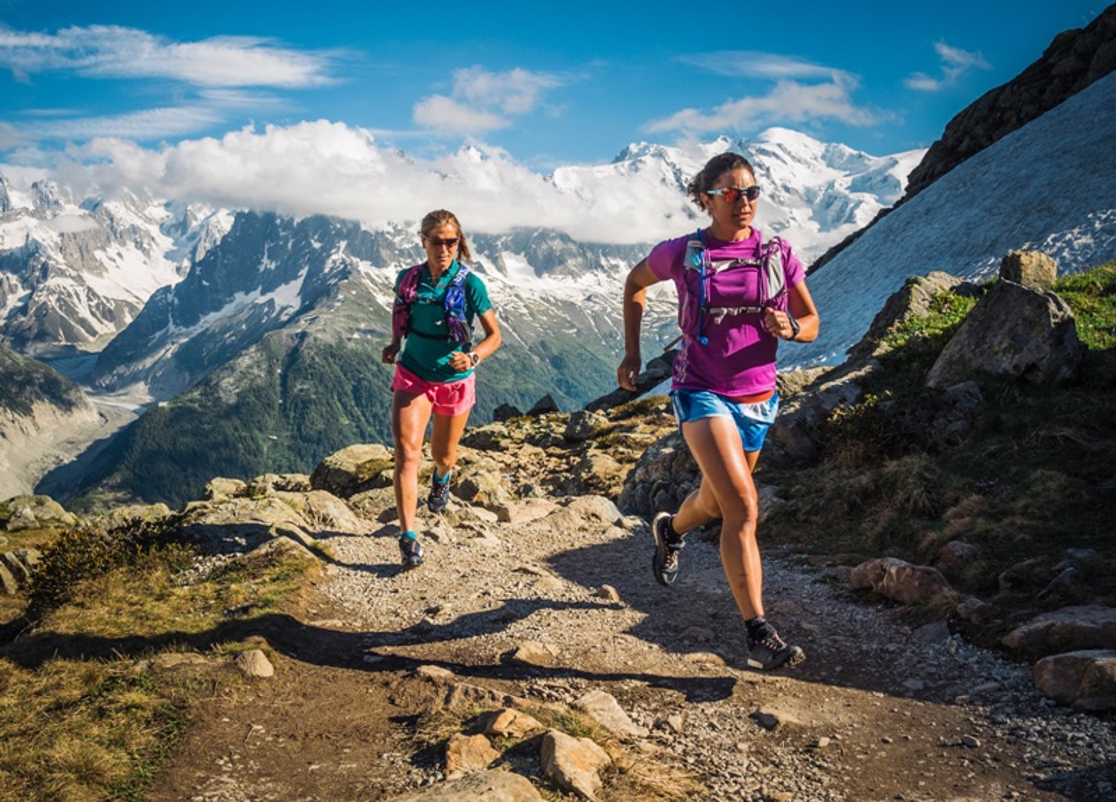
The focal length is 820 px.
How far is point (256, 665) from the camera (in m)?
6.402
